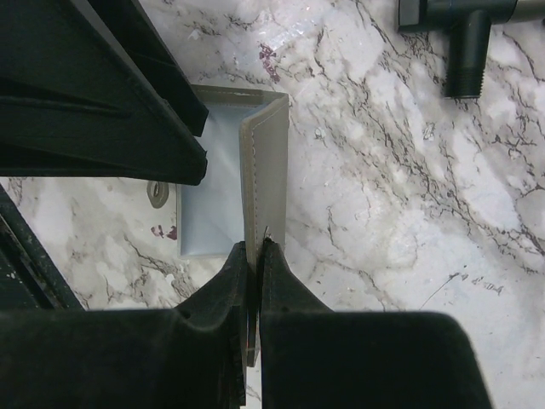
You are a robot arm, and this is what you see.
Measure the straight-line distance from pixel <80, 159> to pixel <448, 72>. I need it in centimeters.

Somewhere around 19.6 cm.

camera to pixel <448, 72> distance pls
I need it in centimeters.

19.4 cm, roughly.

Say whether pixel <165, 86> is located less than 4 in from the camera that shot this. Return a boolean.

False

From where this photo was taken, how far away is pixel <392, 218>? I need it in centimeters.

About 22.2 cm.

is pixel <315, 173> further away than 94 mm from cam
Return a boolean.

True

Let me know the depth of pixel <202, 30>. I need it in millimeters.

Maybe 210 mm.

